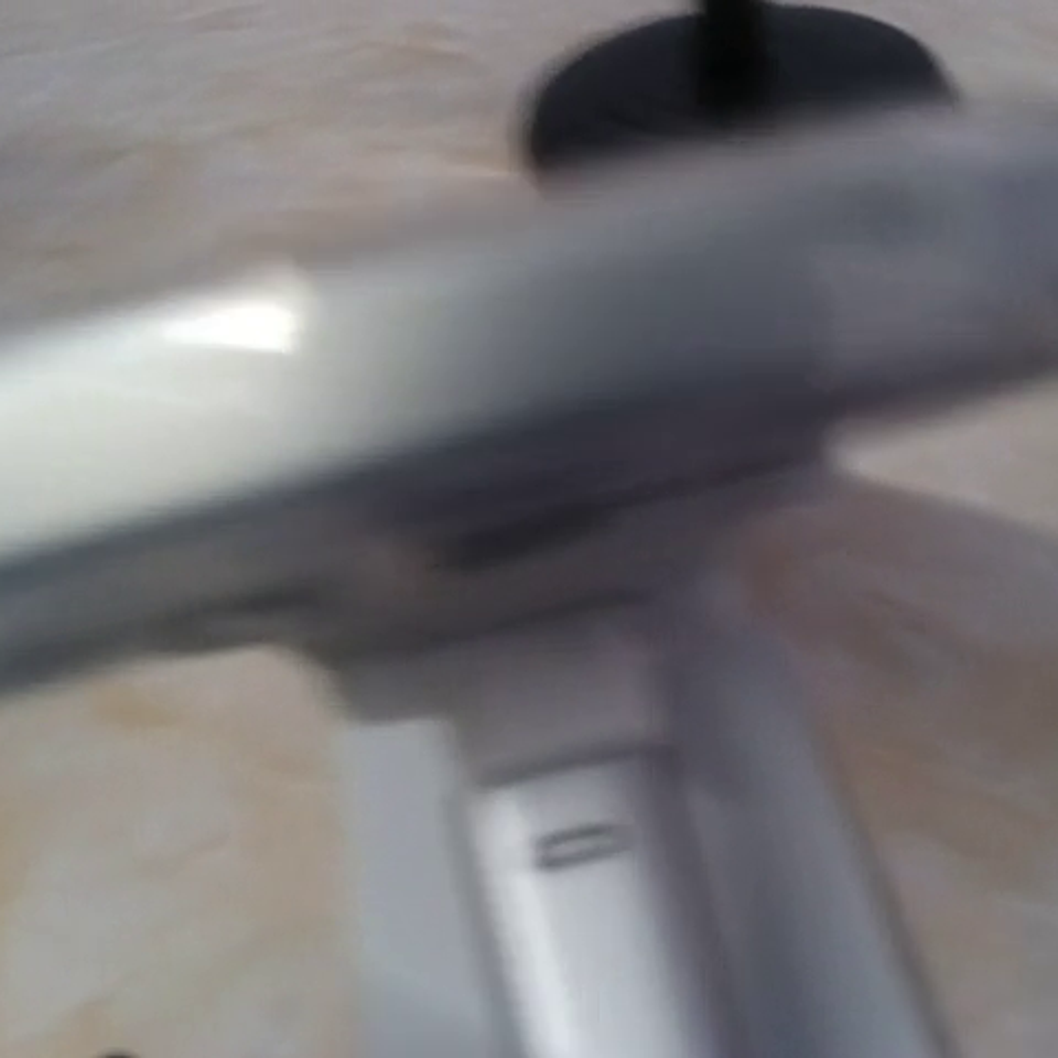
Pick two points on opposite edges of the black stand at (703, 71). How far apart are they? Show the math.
Actual size ≈ 10.2 cm
Edge pixels: (533, 104), (906, 34)
Apparent size = √((906 - 533)² + (104 - 34)²) = 380 px
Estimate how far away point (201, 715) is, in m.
0.18
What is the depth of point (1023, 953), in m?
0.13
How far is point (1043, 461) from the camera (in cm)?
19.2
